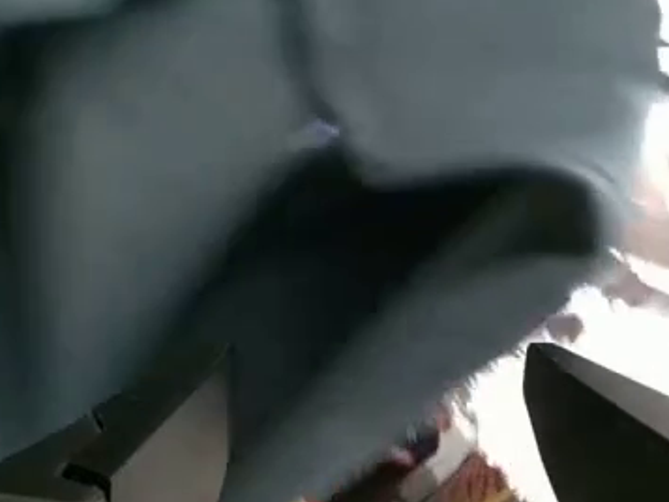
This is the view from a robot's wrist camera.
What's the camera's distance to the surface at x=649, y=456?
73mm
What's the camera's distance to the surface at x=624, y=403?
80mm
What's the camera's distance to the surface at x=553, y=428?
95mm
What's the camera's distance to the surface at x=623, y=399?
81mm
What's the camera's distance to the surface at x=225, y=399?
98mm
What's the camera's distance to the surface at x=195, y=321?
142mm
